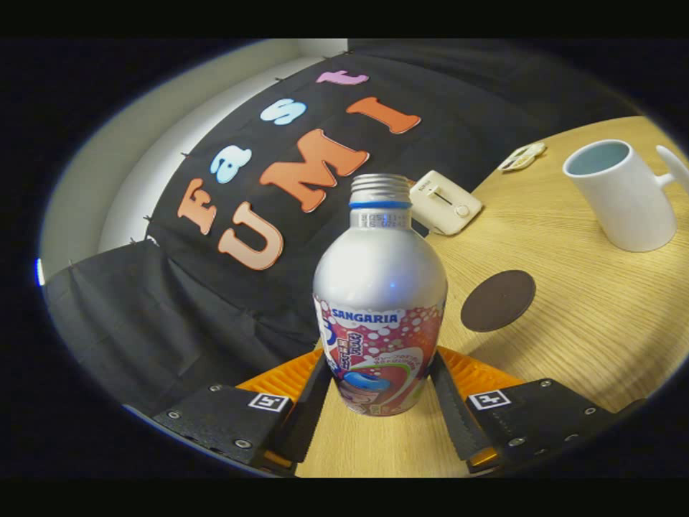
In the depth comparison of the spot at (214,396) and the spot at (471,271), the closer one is the spot at (214,396).
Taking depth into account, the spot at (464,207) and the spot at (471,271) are 19 centimetres apart.
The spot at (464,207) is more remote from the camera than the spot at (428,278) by 31 centimetres.
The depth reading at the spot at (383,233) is 10 centimetres.
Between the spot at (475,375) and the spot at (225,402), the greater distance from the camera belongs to the spot at (475,375).
